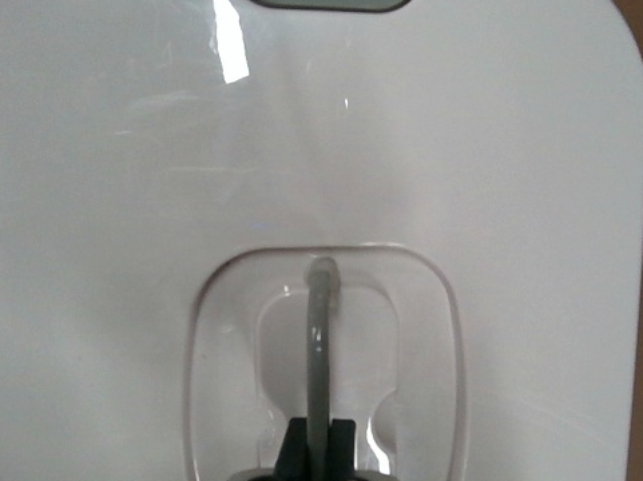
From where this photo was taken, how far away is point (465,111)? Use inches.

Approx. 6.5 in.

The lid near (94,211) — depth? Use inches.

Approx. 6.4 in.

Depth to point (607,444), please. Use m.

Approx. 0.180 m.

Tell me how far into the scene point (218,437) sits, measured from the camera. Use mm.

Approx. 172 mm.

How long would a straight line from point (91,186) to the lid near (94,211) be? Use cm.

Approx. 0.8 cm.

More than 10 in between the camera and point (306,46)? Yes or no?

No.

